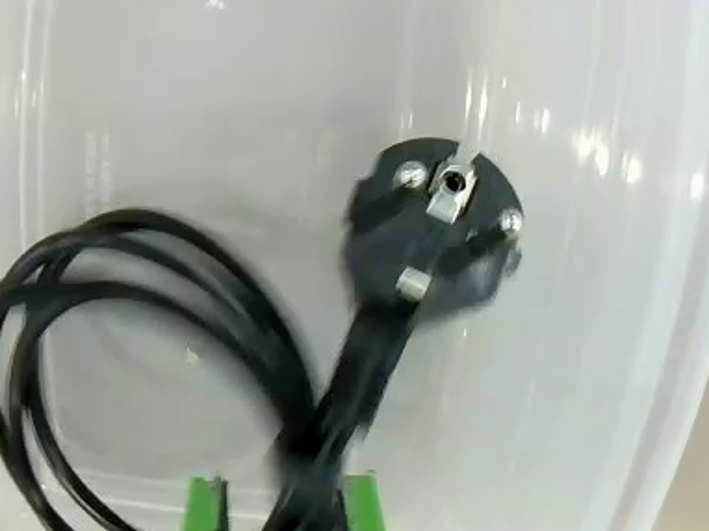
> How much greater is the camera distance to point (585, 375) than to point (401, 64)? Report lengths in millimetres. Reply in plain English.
Around 45 millimeters, I think.
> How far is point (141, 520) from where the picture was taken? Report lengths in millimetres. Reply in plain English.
Estimated at 236 millimeters.
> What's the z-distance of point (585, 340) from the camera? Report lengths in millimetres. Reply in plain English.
It's 240 millimeters away.
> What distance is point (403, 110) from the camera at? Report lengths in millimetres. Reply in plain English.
Approximately 203 millimeters.
